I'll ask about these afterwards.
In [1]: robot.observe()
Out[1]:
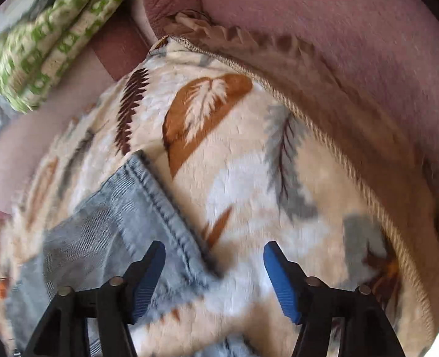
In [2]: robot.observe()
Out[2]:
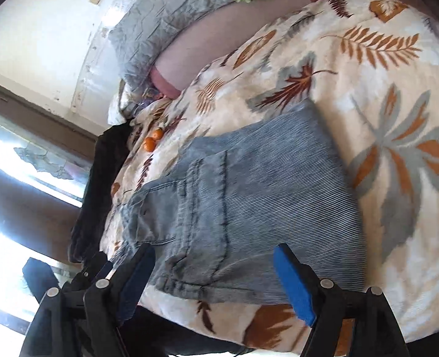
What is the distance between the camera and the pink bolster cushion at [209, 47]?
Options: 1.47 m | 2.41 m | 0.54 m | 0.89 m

0.54 m

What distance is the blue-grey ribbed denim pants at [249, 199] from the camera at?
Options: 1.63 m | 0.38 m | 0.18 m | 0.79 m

0.18 m

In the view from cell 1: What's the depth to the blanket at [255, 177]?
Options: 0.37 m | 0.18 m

0.18 m

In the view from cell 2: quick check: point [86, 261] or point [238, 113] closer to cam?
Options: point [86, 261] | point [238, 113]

point [238, 113]

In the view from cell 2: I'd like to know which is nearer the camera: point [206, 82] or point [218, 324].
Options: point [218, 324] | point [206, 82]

point [218, 324]

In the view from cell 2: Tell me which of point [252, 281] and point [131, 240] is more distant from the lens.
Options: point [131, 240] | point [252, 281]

point [131, 240]

